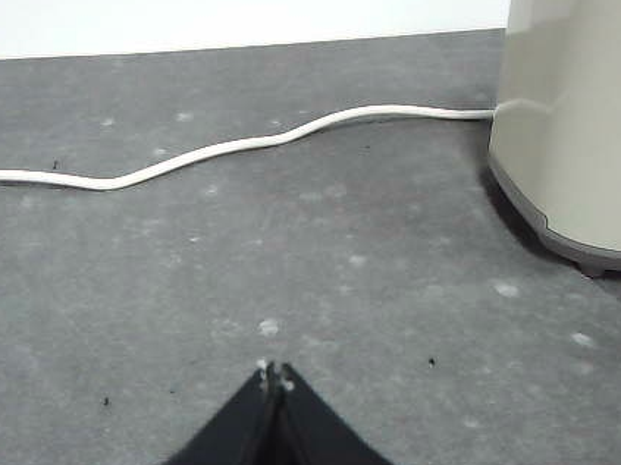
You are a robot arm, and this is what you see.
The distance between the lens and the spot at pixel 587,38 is 12.0 inches.
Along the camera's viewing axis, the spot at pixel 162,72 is 25.4 inches out.
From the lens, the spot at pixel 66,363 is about 11.8 inches away.
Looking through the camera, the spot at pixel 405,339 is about 12.4 inches away.
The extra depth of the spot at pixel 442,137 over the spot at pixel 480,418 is 9.4 inches.
